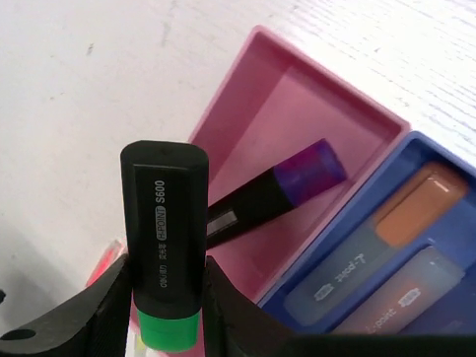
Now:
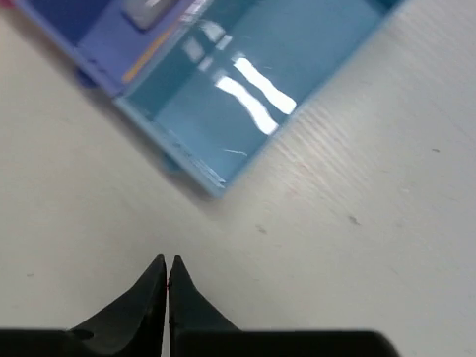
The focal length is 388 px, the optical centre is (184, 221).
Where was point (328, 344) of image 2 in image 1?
on the gripper
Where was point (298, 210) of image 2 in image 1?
out of view
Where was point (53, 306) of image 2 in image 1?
out of view
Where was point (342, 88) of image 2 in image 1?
out of view
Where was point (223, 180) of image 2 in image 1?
out of view
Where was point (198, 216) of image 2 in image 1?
out of view
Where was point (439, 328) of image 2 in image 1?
out of view
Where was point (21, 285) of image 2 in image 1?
out of view
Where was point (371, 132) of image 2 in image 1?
out of view
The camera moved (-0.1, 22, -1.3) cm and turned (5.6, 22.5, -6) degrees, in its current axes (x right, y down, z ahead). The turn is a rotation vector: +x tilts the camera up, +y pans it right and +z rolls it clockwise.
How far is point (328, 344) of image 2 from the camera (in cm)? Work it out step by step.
Match in image 1: it moves with the camera, so can't triangulate
Depth by eye ≈ 3.4 cm
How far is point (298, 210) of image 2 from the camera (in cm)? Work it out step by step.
Match in image 1: out of view, so can't triangulate
Depth by eye ≈ 26.8 cm
